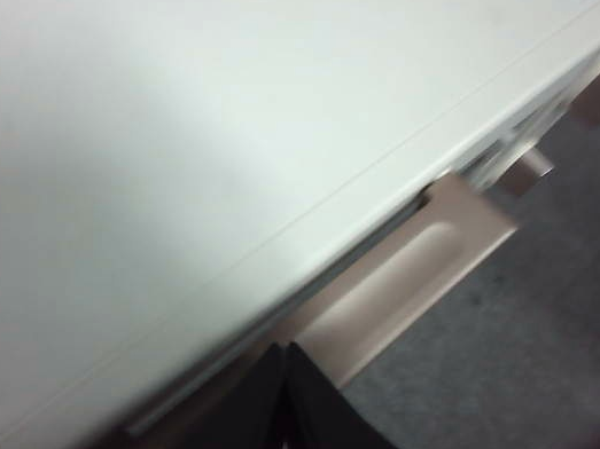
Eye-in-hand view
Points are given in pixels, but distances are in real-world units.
line length point column 215, row 23 to point column 584, row 267 - 13.5in
farther from lens, point column 584, row 267 or point column 184, row 402 - point column 584, row 267
shallower of point column 547, row 198 and point column 300, row 115 - point column 300, row 115
point column 330, row 202 camera range - 4.9in
distance from camera to point column 215, row 23 - 5.2in
depth reading for point column 100, row 214 - 4.4in
3D distance between point column 184, row 402 and point column 330, row 202 - 2.3in
